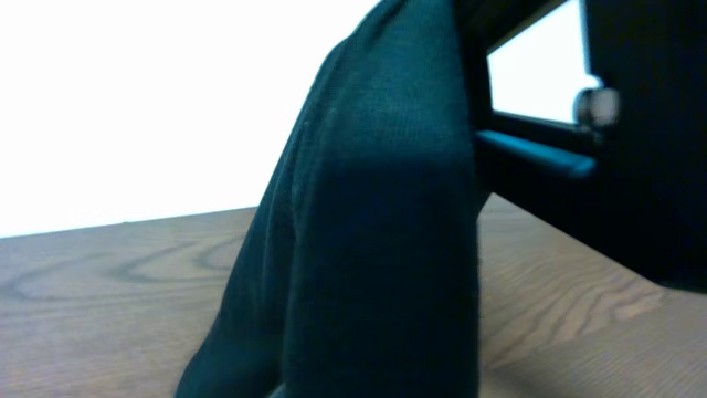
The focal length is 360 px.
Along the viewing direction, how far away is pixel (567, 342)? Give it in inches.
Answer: About 18 inches
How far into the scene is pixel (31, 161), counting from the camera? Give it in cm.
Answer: About 43 centimeters
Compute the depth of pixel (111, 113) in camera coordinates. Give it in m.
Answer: About 0.43 meters
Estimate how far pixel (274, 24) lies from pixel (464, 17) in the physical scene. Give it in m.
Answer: About 0.43 meters
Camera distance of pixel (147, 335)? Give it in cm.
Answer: About 38 centimeters
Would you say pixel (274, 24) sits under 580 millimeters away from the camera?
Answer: Yes
